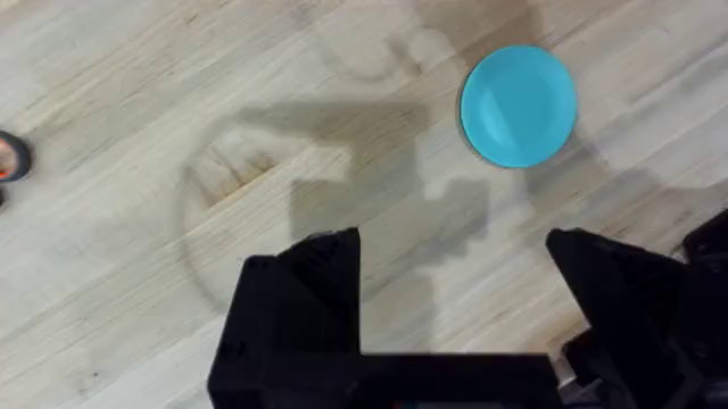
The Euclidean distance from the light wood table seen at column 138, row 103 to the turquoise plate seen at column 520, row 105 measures 13.9 inches.
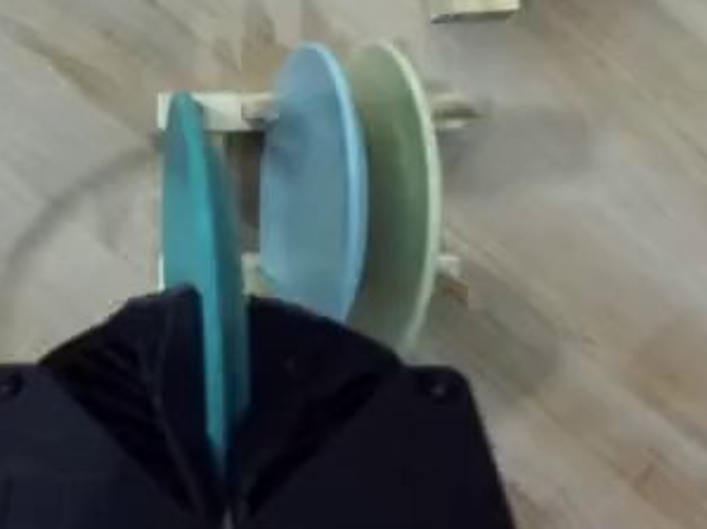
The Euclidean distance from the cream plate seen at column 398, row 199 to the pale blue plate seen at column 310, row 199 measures 1.4 inches.
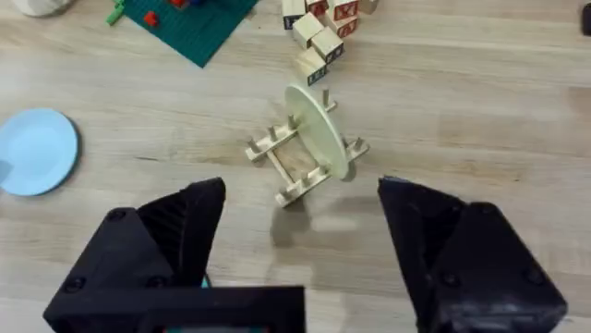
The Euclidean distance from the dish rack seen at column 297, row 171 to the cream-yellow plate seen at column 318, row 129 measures 3.4 inches.
